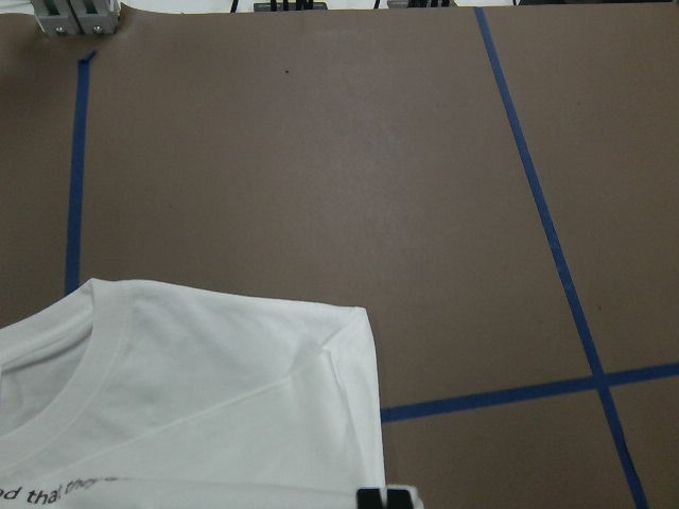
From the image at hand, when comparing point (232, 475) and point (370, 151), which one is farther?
point (370, 151)

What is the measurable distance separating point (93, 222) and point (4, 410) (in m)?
0.149

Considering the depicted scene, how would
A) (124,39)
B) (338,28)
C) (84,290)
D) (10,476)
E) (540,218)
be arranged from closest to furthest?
(10,476)
(84,290)
(540,218)
(124,39)
(338,28)

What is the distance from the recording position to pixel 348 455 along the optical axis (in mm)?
342

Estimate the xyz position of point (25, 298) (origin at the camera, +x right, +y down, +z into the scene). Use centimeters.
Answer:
(-23.4, 3.4, 36.5)

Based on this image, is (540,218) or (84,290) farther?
(540,218)

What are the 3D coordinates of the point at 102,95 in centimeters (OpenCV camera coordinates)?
(-21.5, -14.1, 44.1)

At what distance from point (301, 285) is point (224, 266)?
0.063 meters

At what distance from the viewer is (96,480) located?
31.7 centimetres

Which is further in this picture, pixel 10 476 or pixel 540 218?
pixel 540 218

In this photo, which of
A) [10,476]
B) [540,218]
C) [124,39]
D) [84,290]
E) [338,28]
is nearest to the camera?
[10,476]

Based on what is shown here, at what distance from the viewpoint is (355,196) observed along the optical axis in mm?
427

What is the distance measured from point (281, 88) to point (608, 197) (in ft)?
1.055

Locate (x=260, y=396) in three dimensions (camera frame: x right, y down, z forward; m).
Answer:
(-0.058, 0.103, 0.354)

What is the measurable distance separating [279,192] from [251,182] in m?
0.025

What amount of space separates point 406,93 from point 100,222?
0.986ft

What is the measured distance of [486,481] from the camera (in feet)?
1.139

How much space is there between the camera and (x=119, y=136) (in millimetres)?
426

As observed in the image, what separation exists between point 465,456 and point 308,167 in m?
0.265

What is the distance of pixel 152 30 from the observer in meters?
0.476

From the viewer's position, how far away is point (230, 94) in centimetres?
45.6

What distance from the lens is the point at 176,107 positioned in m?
0.444

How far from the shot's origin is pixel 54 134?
1.380 feet
